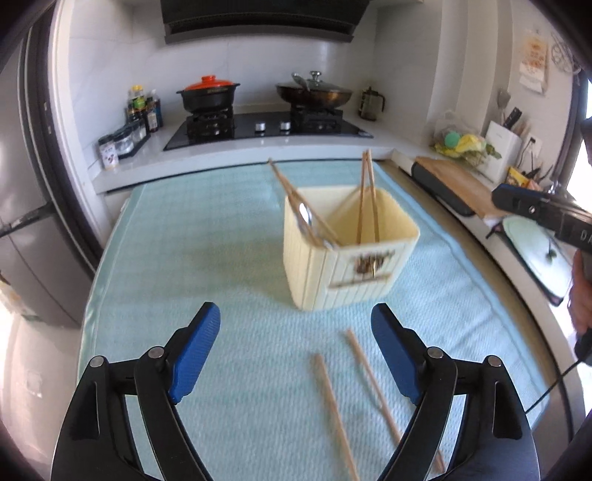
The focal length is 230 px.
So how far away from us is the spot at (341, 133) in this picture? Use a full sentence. The camera is separated from the spot at (341, 133) by 0.750 m.
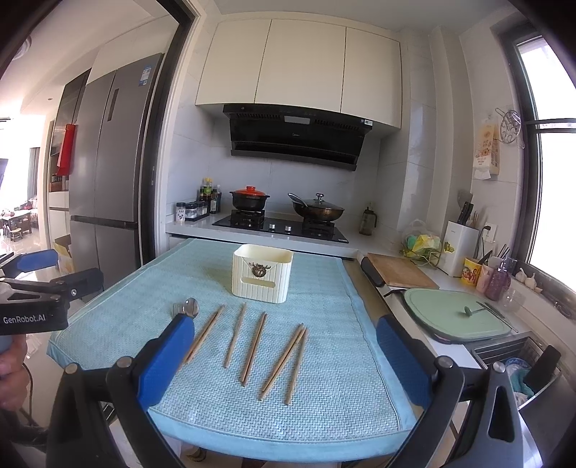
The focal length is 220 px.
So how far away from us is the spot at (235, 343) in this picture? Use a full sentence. The camera is separated from the spot at (235, 343) by 0.428 m.
